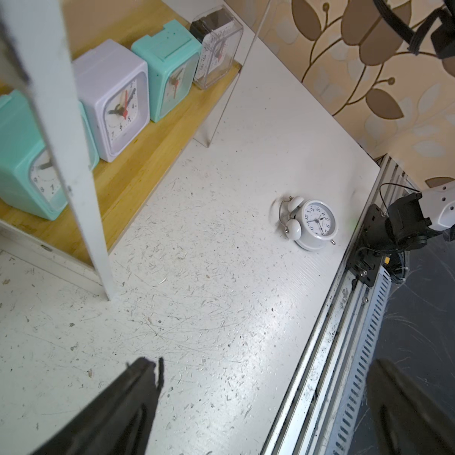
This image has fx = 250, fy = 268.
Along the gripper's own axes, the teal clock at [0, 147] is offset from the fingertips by 5.4 in left, 2.5 in up and 2.9 in forward.
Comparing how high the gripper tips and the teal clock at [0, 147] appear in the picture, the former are lower.
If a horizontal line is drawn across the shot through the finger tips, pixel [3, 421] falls below it.
